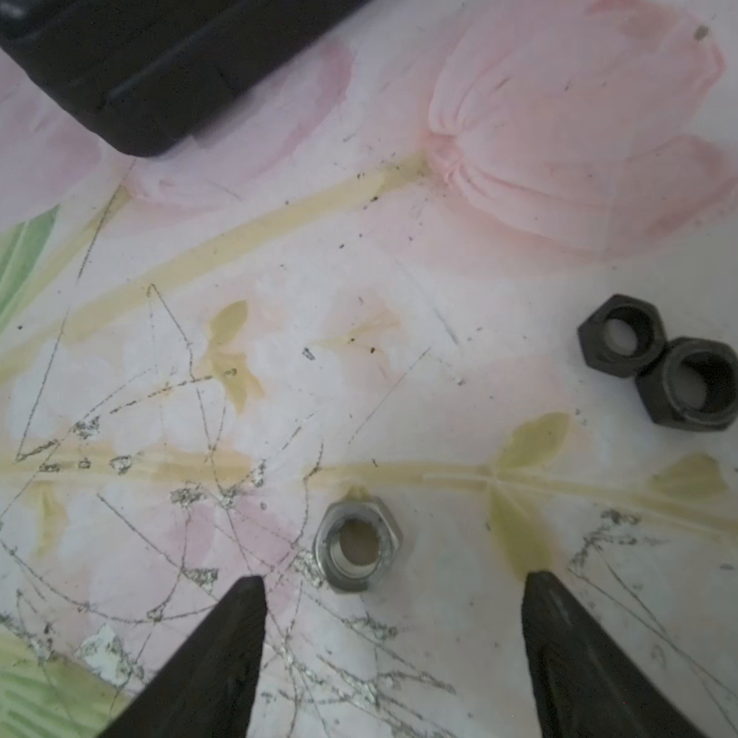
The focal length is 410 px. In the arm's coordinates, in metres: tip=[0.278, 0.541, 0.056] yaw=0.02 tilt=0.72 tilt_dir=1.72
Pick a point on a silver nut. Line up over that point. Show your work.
Silver nut: pixel (359, 546)
Spot straight below the gripper: (404, 566)
Offset right in the image ≈ -0.014 m
Offset up in the image ≈ 0.006 m
Image right, in the arm's axes = (cos(yaw), sin(yaw)) = (cos(0.02), sin(0.02)) = (1.000, 0.020)
Image up, in the arm's axes = (-sin(yaw), cos(yaw)) = (-0.020, 1.000)
Move = offset right × image right + offset up × image up = -0.014 × (1.000, 0.020) + 0.006 × (-0.020, 1.000) = (-0.014, 0.006) m
Target = tip + move = (0.278, 0.541) + (-0.014, 0.006) = (0.264, 0.547) m
Distance to move = √((-0.014)² + 0.006²) = 0.015 m
Already lined up (within 0.02 m)? 0.015 < 0.02, so yes
